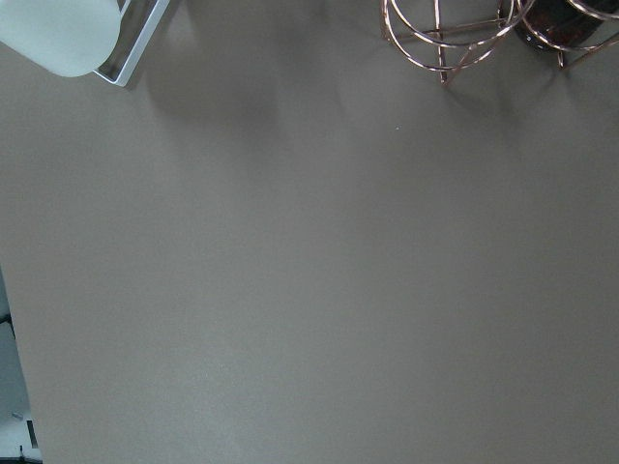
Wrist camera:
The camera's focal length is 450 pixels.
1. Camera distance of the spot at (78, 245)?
Roughly 0.439m.
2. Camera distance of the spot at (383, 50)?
Roughly 0.368m.
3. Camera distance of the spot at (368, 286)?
Roughly 0.395m.
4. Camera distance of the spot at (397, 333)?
Roughly 0.395m.
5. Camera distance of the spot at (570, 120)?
Roughly 0.350m.
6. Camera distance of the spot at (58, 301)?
Roughly 0.451m.
